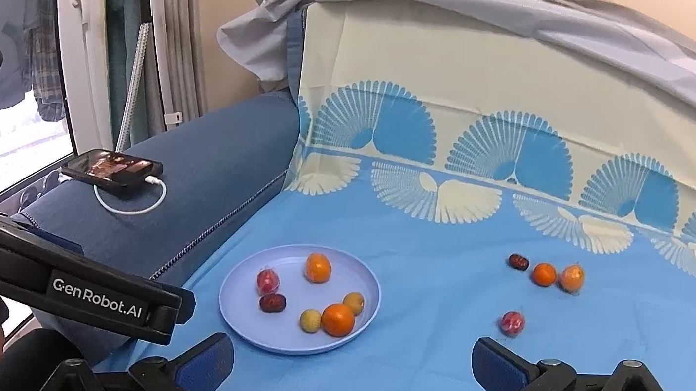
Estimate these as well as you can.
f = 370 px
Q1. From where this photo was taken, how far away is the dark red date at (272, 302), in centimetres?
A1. That's 43.4 cm.

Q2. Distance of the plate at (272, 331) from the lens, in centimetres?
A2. 41.7 cm.

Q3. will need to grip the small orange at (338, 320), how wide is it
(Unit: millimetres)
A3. Roughly 38 mm.

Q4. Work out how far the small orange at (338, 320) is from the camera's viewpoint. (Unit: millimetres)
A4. Depth: 403 mm.

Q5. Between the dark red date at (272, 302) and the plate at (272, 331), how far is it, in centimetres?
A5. 3.6 cm

